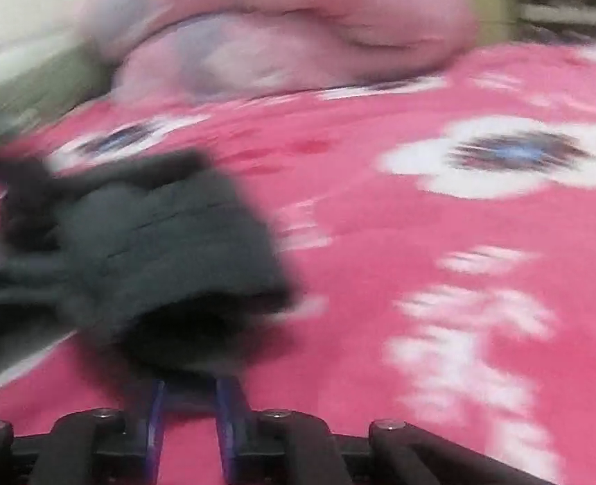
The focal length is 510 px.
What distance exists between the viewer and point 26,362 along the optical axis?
24.6cm

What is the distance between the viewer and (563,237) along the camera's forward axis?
30.2cm

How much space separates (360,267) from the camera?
1.001 feet

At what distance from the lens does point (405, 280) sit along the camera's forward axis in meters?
0.283

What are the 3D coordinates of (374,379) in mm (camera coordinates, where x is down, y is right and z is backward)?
(57, 33, -212)

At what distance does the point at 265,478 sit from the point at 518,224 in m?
0.289

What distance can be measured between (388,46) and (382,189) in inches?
19.24

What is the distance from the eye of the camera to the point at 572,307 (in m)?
0.236

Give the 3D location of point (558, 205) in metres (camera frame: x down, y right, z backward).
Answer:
(-0.028, 0.192, -0.344)

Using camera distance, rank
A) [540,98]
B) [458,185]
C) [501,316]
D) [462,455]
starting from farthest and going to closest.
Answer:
[540,98]
[458,185]
[501,316]
[462,455]

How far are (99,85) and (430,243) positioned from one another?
1.006 m

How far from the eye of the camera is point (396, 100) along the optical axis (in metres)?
0.704

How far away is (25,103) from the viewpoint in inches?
39.27

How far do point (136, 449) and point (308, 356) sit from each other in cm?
15.3

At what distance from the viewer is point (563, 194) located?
14.24 inches

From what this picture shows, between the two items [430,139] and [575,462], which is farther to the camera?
[430,139]
